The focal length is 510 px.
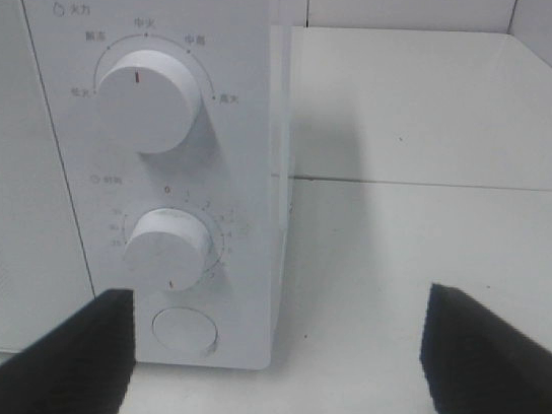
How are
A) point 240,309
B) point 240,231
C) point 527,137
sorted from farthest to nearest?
point 527,137 → point 240,309 → point 240,231

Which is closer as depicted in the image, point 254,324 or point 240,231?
point 240,231

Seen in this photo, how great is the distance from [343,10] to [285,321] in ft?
2.52

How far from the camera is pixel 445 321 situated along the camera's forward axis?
10.7cm

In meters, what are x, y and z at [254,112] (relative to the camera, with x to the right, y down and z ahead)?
(-0.009, -0.039, 0.205)

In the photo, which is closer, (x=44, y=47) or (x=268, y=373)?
(x=44, y=47)

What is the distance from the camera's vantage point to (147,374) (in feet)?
1.02

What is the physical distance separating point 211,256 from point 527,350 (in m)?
0.17

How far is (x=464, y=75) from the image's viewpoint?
30.35 inches

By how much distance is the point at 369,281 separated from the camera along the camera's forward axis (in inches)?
15.13

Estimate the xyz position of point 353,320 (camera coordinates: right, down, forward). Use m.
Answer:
(0.053, 0.078, 0.351)

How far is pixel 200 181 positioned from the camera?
0.737ft

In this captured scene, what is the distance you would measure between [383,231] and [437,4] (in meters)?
0.67

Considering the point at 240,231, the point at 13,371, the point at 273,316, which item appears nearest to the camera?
the point at 13,371

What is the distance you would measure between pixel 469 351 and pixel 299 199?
38.0 centimetres

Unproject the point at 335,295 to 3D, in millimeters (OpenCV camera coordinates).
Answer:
(43, 65, 370)

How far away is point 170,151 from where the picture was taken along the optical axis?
0.714 feet

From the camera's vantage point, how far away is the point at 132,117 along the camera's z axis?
0.19m

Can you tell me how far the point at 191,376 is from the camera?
0.31 meters

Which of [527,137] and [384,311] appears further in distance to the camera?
[527,137]

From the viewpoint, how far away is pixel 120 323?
0.11 m

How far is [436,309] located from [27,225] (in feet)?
0.68
